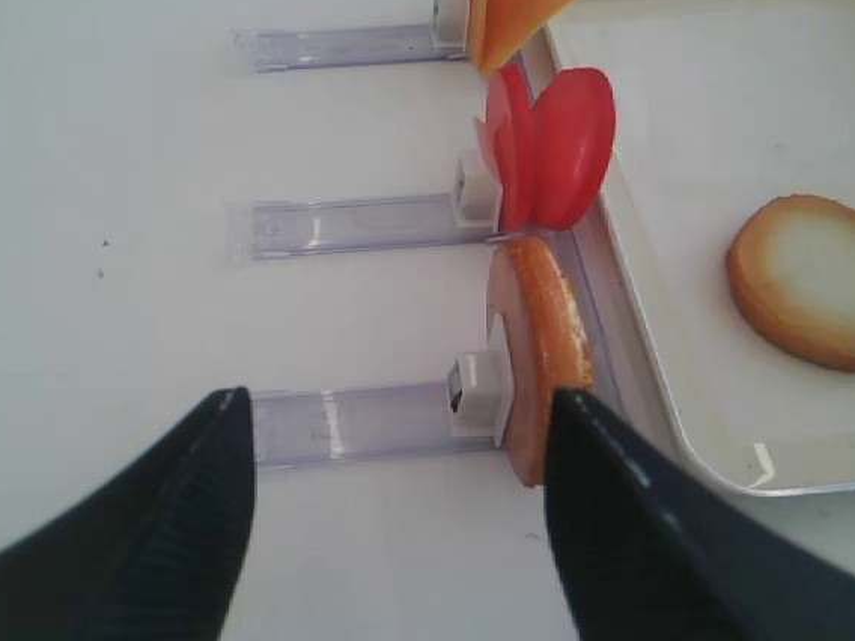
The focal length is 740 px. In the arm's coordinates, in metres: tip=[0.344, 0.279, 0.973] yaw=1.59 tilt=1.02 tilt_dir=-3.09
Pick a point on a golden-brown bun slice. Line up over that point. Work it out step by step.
Golden-brown bun slice: at (803, 256)
Spot straight below the gripper: (416, 638)
Error right in the picture ≈ 0.196 m
Error up in the picture ≈ 0.166 m
Picture right, in the arm's axes = (cos(yaw), sin(yaw)) = (cos(1.59), sin(1.59)) = (-0.019, 1.000)
Picture up, in the arm's axes = (-sin(yaw), cos(yaw)) = (-1.000, -0.019)
Move = error right × picture right + error up × picture up = 0.196 × (-0.019, 1.000) + 0.166 × (-1.000, -0.019) = (-0.170, 0.193) m
New position = tip + move = (0.344, 0.279) + (-0.170, 0.193) = (0.174, 0.472) m
Length of the move = √((-0.170)² + 0.193²) = 0.257 m
Lined up already (within 0.02 m)? 0.257 ≥ 0.02, so no
